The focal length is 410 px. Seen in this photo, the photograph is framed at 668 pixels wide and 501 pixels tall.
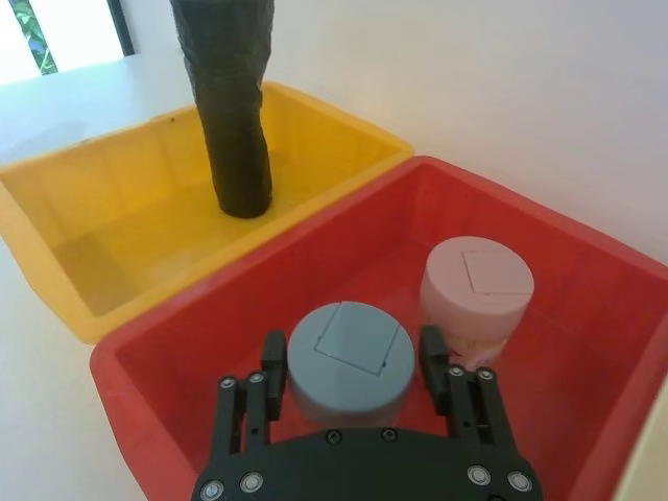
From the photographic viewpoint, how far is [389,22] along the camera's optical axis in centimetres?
34.4

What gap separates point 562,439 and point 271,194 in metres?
0.282

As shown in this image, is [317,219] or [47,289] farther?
[317,219]

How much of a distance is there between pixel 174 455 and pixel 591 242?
0.764 ft

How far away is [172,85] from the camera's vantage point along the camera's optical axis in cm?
55.9

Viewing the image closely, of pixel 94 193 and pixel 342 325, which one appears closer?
pixel 342 325

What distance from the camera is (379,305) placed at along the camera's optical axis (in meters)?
0.286

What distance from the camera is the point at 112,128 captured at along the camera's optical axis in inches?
18.75

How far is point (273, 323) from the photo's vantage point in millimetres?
260

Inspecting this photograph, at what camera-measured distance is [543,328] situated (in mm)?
263

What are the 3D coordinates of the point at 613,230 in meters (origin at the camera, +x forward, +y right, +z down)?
(0.288, 0.197, -0.014)

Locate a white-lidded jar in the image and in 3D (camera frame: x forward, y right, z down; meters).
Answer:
(475, 293), at (0.183, 0.062, 0.019)

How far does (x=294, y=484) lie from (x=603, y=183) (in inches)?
11.39

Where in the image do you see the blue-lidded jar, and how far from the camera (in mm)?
[351,360], 157 mm

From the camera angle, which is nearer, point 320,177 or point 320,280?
point 320,280

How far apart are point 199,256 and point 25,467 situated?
163 mm

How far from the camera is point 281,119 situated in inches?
15.43

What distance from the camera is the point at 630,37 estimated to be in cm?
23.7

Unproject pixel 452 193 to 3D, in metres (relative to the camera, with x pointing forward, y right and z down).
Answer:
(0.283, 0.080, -0.039)
